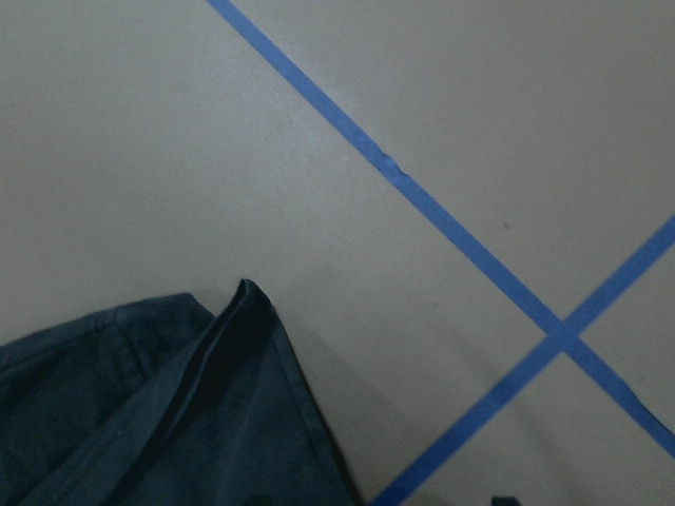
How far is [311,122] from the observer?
0.915 ft

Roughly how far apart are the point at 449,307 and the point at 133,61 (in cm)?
24.2

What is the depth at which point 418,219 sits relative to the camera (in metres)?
0.258

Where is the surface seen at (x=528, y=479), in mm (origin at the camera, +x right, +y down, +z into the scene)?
(88, 105, 225)

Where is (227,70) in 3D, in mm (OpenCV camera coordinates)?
(-67, -109, 294)

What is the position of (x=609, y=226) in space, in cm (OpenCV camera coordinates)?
(13.5, -1.3, 24.4)

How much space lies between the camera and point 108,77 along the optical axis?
0.997 ft

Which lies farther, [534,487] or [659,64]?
[659,64]

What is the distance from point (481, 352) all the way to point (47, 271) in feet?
0.793

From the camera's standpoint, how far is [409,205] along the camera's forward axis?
261mm

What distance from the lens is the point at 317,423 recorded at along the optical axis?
0.781ft

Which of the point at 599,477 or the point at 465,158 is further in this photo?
the point at 465,158

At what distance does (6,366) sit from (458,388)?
9.16 inches

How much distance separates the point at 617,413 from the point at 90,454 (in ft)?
0.831

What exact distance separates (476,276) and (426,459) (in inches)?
3.62

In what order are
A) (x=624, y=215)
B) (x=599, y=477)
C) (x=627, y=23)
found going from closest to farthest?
(x=599, y=477) < (x=624, y=215) < (x=627, y=23)

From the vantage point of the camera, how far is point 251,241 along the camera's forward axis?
26.8 cm

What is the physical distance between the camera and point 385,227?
0.260m

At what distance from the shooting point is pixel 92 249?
27.8 centimetres

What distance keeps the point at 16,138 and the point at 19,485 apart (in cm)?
20.1

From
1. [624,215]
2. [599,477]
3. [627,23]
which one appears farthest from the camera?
[627,23]

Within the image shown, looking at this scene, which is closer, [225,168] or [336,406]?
[336,406]

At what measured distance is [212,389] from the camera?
0.795 feet
